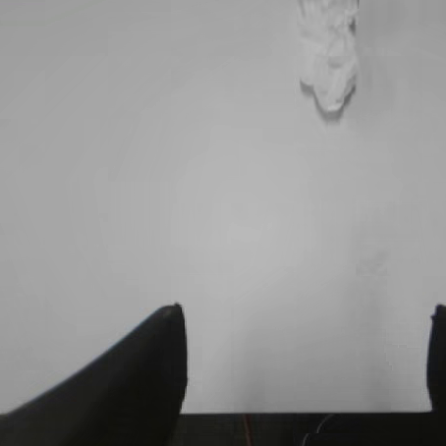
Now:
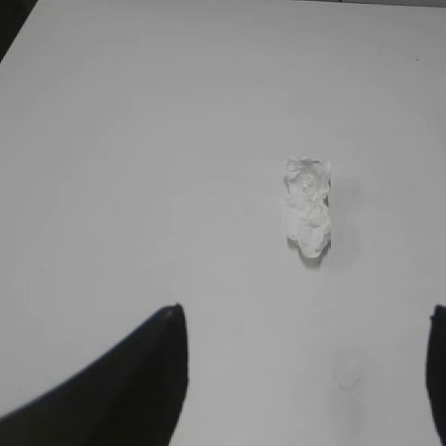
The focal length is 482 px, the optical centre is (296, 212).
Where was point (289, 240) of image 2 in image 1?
[303, 85]
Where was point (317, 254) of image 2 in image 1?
[338, 106]
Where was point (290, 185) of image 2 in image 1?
[305, 2]
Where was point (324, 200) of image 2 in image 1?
[350, 27]
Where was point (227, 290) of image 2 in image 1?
[225, 150]
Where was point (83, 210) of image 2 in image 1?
[36, 38]
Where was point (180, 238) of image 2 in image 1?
[163, 79]
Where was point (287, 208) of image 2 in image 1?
[300, 39]
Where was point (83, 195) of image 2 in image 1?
[32, 15]
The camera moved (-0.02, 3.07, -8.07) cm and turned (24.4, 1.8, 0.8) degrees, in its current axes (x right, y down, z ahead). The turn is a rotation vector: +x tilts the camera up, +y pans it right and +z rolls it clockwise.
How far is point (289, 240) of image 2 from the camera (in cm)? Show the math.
Same point in image 1: (303, 85)
Lens distortion: small
With the camera's turn undone = (303, 85) rotated by (-24.4, -1.8, -0.8) degrees = (287, 294)
Disparity in y = 294 − 240 = 54 px
Pixels from centre = 294 − 212 = 82 px
Depth = (focal length × move down − pixels from centre × move ahead) ÷ disparity = (482 × 3.07 − 82 × (-8.07)) ÷ 54 = (1479.74 − (-661.74)) ÷ 54 = 2141.48 ÷ 54 = 39.7 cm
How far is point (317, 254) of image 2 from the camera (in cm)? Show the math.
Same point in image 1: (338, 106)
Lens distortion: small
With the camera's turn undone = (338, 106) rotated by (-24.4, -1.8, -0.8) degrees = (322, 314)
Disparity in y = 314 − 254 = 60 px
Pixels from centre = 314 − 212 = 102 px
Depth = (focal length × move down − pixels from centre × move ahead) ÷ disparity = (482 × 3.07 − 102 × (-8.07)) ÷ 60 = (1479.74 − (-823.14)) ÷ 60 = 2302.88 ÷ 60 = 38.4 cm
